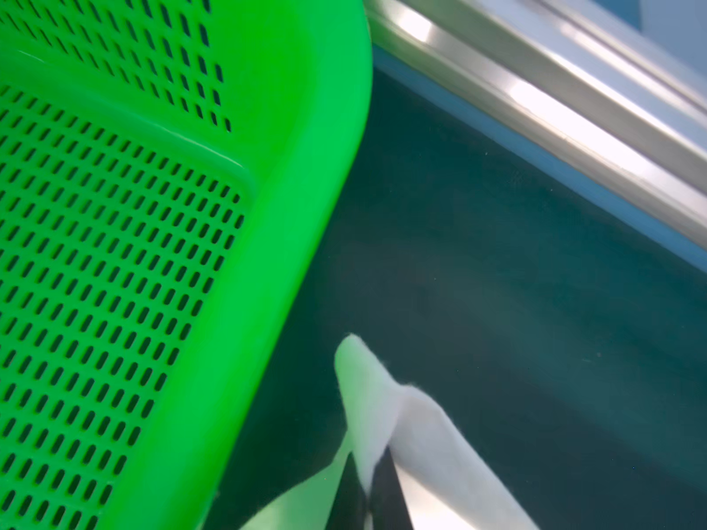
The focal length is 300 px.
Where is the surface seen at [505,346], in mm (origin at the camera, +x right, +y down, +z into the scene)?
(91, 46, 171)

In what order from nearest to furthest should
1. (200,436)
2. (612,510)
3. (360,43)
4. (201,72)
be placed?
(200,436)
(360,43)
(201,72)
(612,510)

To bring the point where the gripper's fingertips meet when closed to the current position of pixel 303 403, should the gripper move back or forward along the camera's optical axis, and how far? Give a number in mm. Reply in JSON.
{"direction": "forward", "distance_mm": 58}

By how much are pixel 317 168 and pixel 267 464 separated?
0.14 metres

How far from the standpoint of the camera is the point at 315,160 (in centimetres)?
8.1

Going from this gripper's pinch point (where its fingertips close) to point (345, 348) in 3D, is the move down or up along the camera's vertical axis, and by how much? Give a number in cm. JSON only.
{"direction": "up", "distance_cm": 2.4}

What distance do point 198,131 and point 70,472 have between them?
0.16 meters

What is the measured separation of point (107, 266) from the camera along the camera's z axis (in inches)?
5.89

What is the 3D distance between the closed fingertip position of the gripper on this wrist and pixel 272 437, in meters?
0.07

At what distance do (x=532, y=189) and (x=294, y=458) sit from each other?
8.22 inches

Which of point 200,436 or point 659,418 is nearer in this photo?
point 200,436

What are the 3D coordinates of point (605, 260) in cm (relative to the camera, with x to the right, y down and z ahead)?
(17.0, -0.2, 19.3)

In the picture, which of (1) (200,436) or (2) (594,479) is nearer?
(1) (200,436)

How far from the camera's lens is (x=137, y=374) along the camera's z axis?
14.1cm

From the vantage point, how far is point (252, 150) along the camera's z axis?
0.16m

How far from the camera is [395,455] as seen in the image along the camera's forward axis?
0.283ft

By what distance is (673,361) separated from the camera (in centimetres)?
18.5

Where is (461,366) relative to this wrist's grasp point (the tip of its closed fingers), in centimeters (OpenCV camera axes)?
(5.9, 0.0, 7.3)

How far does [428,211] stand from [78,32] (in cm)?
18.7

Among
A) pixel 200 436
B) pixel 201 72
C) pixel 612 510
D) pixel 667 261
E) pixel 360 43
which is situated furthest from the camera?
pixel 667 261

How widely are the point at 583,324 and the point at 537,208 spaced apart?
0.247 ft

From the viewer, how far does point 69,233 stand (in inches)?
6.02

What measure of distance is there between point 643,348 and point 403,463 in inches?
7.85

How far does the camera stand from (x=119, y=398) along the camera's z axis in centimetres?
14.1

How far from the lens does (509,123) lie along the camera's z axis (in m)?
0.18

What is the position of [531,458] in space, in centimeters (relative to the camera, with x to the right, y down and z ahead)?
(10.2, 10.3, 15.9)

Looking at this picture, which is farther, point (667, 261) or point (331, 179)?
point (667, 261)
